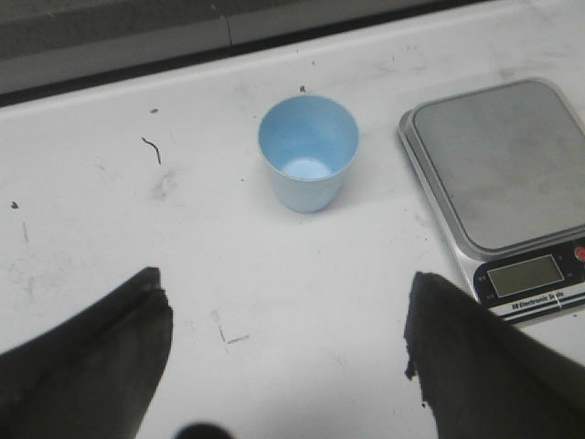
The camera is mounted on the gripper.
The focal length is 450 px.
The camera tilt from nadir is 23°.
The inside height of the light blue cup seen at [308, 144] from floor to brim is 7 cm.
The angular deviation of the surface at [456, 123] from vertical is 87°.
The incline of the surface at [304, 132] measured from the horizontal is 82°.
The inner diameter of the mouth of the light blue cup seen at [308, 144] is 7 cm.
